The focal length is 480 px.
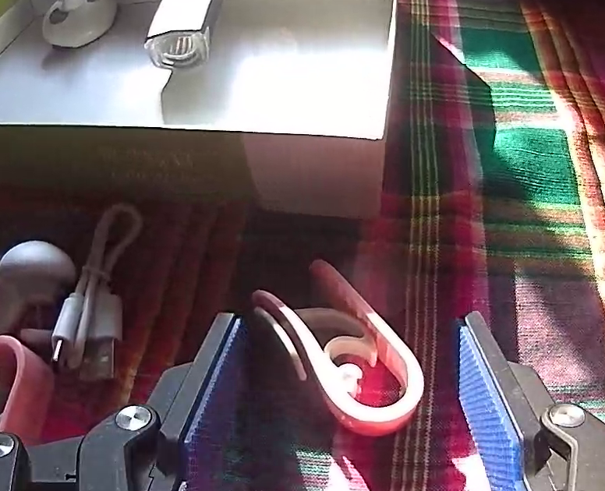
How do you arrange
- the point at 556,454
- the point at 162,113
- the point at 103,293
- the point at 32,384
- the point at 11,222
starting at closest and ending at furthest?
the point at 556,454, the point at 32,384, the point at 103,293, the point at 11,222, the point at 162,113

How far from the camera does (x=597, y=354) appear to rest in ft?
0.374

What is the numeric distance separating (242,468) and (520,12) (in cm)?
24.2

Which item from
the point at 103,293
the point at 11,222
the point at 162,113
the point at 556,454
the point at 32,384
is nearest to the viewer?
the point at 556,454

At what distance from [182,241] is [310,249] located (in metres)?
0.041

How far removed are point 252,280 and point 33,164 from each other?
0.306ft

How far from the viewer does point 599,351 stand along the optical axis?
4.51 inches

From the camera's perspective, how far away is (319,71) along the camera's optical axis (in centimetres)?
19.0

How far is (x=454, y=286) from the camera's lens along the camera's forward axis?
0.132m

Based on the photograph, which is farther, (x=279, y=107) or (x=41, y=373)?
(x=279, y=107)

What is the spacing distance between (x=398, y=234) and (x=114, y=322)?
8.8 centimetres

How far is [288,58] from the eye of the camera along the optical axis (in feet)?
0.645

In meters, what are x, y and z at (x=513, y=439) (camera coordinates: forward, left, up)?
(0.071, -0.035, -0.034)

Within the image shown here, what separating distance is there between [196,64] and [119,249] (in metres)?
0.096

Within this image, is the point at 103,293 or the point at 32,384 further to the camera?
the point at 103,293

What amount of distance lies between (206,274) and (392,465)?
0.076 meters

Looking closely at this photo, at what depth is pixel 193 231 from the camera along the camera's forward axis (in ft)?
0.499

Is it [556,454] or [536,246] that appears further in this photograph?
[536,246]

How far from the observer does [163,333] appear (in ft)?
0.439

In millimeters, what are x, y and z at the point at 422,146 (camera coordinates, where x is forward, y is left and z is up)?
(163, -42, 35)

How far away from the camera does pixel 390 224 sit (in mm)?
145

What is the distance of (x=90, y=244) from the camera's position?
153mm

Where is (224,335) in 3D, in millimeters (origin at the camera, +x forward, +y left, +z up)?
(107, 18, -20)
